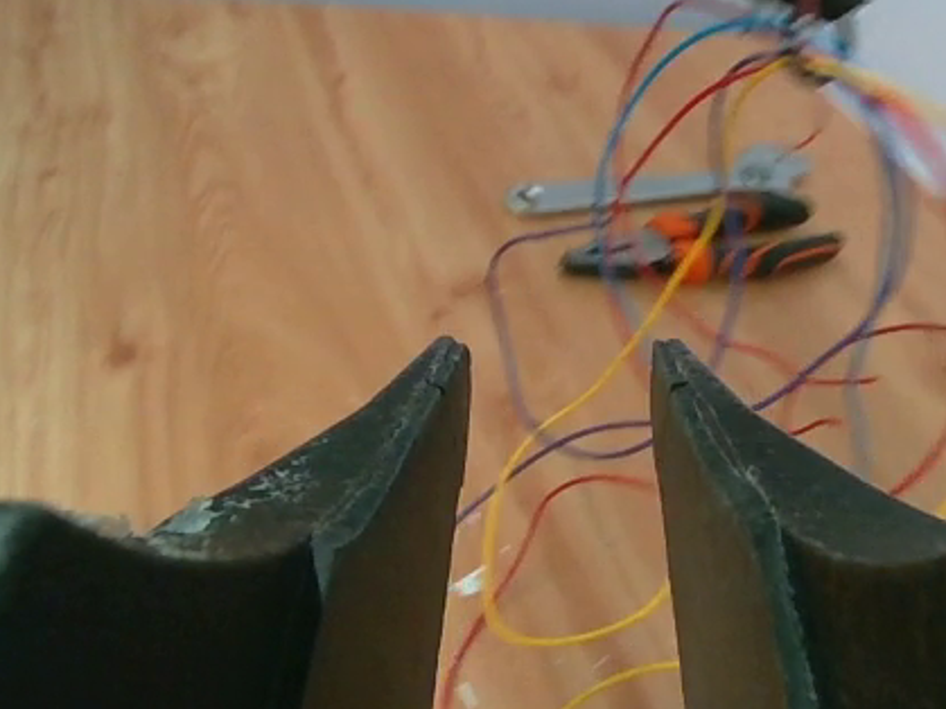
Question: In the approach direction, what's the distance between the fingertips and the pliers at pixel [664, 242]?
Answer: Close to 25.1 centimeters.

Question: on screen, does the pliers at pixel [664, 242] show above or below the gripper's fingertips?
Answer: In the 2D image, the pliers at pixel [664, 242] is above the gripper's fingertips.

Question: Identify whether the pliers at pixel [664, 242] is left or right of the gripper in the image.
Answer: Right for the pliers at pixel [664, 242].

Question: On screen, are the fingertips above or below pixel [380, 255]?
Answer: The fingertips appear below pixel [380, 255] in the image.

